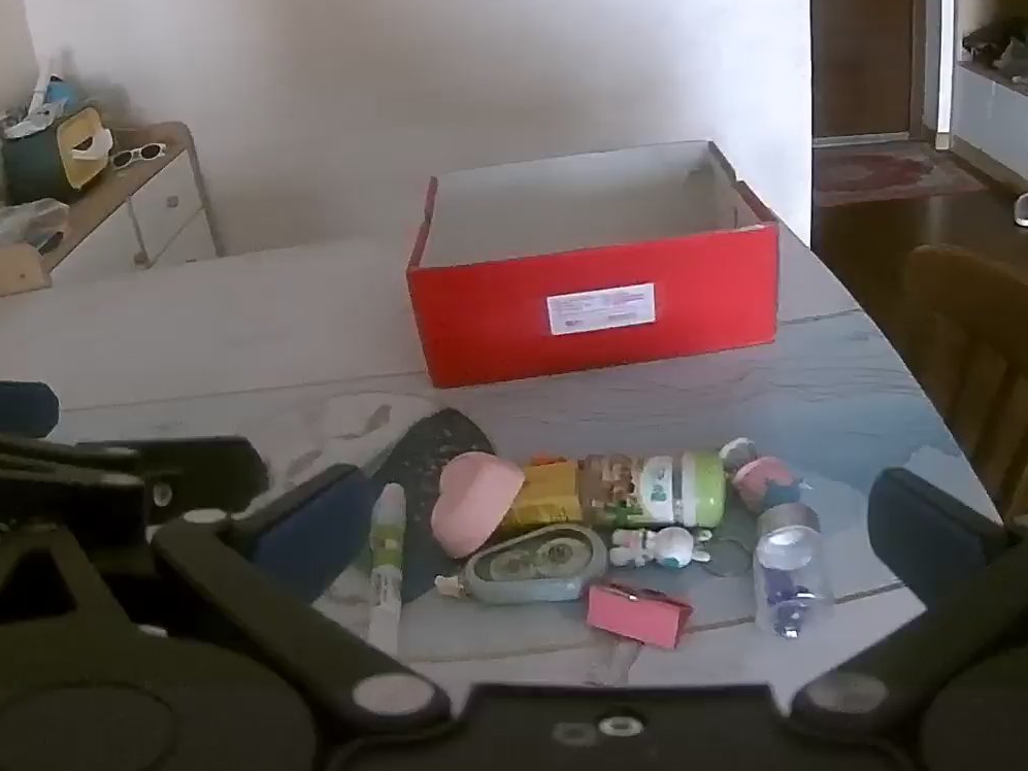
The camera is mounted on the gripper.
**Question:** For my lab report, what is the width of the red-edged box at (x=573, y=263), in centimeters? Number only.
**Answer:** 27.2

